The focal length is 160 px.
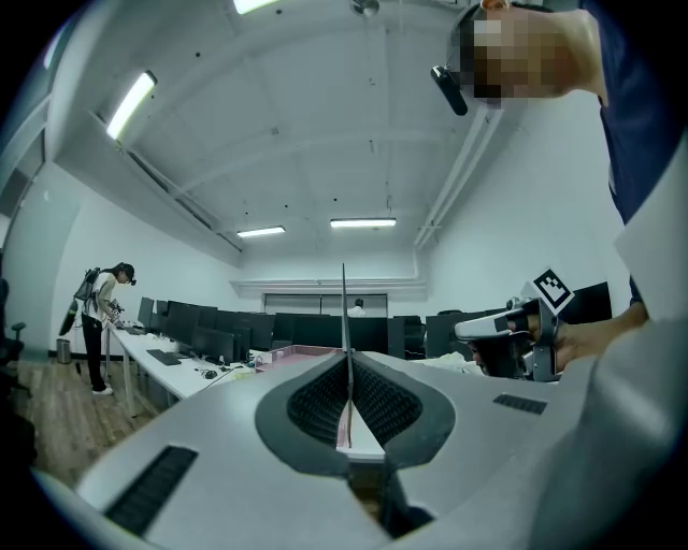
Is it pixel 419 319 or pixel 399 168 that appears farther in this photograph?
pixel 419 319

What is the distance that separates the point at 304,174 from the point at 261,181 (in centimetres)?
80.3

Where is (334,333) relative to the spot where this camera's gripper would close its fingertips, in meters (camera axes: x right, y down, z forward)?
(-0.065, 0.268, 0.735)

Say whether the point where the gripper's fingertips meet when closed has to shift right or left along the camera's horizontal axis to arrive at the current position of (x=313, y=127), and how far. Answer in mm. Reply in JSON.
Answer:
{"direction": "left", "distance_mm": 415}

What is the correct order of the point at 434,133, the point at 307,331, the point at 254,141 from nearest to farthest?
1. the point at 307,331
2. the point at 434,133
3. the point at 254,141

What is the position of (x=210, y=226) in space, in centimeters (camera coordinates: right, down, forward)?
(-330.3, -118.0, 320.3)

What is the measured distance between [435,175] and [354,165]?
4.490ft

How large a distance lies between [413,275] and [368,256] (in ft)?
3.93

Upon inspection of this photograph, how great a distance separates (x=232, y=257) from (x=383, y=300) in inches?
167.48

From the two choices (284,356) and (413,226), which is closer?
(284,356)

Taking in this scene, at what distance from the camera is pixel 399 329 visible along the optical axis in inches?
43.60

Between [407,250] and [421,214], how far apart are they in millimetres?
1029

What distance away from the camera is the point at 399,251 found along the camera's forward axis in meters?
3.88

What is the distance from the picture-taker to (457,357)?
0.68 m

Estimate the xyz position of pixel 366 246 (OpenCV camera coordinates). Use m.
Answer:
(0.516, -0.696, 3.995)

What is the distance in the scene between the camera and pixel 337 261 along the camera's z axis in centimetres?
400.3

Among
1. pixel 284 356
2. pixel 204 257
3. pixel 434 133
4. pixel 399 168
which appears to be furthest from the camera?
pixel 204 257

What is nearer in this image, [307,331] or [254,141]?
[307,331]

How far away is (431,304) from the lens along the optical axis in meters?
3.46

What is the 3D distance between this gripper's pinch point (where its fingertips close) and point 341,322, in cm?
78.4

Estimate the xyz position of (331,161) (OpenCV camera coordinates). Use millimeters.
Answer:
(-210, -1721, 2176)

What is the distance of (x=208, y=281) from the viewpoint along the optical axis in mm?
3094

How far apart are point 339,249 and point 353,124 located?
9.130 feet

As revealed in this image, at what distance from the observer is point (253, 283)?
3.80 meters

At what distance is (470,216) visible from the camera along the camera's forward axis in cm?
197.6

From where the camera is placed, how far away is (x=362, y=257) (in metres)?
3.95

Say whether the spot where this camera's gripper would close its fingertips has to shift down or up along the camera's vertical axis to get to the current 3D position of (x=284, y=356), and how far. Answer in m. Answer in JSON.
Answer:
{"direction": "down", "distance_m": 0.325}
